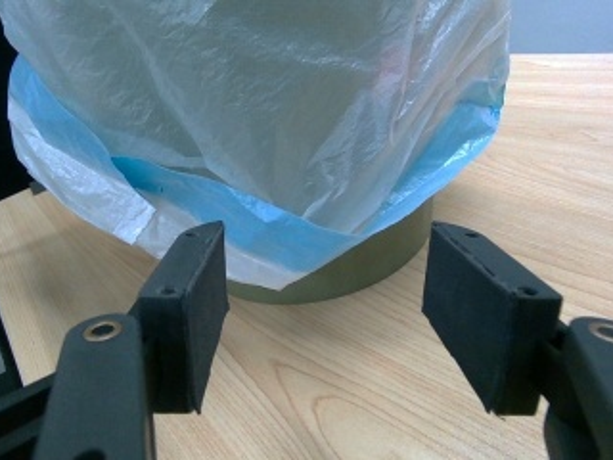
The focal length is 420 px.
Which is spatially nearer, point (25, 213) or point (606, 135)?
point (606, 135)

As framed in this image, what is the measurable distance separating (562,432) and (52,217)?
1.448 ft

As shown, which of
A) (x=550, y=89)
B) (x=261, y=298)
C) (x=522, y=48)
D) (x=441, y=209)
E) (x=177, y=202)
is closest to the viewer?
(x=177, y=202)

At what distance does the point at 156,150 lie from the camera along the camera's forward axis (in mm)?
158

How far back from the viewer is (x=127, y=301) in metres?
0.258

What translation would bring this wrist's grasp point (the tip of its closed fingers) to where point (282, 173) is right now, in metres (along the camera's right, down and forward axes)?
(-0.013, -0.026, 0.033)

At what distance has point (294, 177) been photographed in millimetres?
147

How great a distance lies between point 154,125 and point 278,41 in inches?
2.30

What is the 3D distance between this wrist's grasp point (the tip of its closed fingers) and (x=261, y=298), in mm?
125

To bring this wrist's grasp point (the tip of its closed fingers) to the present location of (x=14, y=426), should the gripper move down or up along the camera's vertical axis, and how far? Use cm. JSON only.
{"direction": "down", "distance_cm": 2.3}

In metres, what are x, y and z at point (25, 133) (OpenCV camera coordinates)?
(-0.136, -0.047, 0.195)

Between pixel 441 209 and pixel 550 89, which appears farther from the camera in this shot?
pixel 550 89

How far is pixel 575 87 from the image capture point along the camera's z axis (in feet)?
1.316

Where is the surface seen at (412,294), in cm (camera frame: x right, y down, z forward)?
(5.5, 3.3, 21.7)

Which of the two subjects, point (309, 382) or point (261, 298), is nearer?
point (309, 382)

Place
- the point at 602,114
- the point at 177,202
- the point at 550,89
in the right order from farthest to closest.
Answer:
the point at 550,89, the point at 602,114, the point at 177,202

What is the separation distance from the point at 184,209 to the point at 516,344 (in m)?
0.128

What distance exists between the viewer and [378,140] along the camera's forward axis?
145 millimetres

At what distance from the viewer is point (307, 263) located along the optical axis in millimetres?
163

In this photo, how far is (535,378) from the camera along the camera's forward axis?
7.5 cm

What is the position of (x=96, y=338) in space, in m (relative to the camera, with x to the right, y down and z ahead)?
(-0.033, 0.017, 0.064)

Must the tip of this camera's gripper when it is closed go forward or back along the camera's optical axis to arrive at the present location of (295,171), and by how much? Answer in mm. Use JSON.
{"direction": "forward", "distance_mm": 34}

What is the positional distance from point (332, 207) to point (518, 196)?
0.566 ft

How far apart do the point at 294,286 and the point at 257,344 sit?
0.034 m

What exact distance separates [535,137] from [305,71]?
10.70 inches

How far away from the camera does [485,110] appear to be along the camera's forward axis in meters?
0.197

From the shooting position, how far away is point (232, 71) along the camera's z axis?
129 mm
